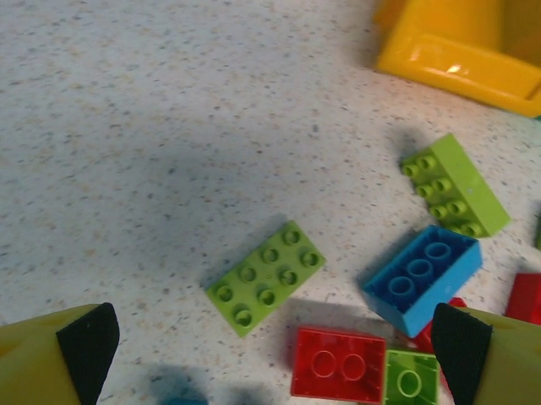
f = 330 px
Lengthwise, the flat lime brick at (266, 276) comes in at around 2.5 inches.
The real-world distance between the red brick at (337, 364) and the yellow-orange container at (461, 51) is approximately 7.5 inches.
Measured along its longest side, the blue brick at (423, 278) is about 2.6 inches.
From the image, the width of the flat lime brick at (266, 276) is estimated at 1.2 inches.
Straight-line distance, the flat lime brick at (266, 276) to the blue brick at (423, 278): 3.4 inches.
